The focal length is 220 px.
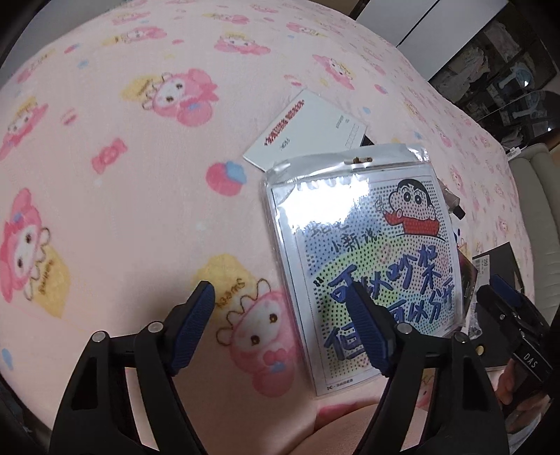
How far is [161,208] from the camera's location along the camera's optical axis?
0.13 m

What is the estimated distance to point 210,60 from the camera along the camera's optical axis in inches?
7.49

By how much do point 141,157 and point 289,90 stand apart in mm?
181

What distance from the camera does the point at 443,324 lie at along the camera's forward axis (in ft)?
0.48

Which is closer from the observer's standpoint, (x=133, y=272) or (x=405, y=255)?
(x=133, y=272)

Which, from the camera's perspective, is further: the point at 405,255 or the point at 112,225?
the point at 405,255

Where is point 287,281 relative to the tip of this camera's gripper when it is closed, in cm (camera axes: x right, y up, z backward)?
(0.6, -0.2, -1.5)

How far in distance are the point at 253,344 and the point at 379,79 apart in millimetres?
527

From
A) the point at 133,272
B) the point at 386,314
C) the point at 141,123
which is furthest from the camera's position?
the point at 141,123

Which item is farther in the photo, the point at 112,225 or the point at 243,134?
the point at 243,134

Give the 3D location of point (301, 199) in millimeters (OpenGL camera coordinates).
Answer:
(17, 21, -157)

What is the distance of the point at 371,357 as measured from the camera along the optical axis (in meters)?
0.07

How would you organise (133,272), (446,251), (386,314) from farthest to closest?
(446,251), (133,272), (386,314)

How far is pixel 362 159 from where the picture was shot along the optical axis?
6.68 inches

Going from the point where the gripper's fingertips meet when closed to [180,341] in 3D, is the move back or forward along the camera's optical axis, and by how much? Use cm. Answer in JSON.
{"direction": "back", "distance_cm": 6.3}

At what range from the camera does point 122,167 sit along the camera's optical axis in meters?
0.12

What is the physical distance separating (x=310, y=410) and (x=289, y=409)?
21mm

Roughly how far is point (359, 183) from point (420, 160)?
0.275 ft

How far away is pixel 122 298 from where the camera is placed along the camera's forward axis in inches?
4.00

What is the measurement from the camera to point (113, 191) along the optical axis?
11.6cm

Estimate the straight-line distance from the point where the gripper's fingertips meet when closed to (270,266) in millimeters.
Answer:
21

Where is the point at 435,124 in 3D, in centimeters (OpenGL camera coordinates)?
(45.6, 30.2, -44.5)

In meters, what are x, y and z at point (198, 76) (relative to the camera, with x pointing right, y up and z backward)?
(-0.085, 0.160, -0.174)

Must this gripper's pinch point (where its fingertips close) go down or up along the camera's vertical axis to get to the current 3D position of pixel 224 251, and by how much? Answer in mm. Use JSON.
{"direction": "up", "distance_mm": 19}

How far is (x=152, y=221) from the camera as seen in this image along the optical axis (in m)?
0.12

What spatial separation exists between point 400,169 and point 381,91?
29.9 centimetres

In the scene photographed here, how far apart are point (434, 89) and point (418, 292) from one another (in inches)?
46.66
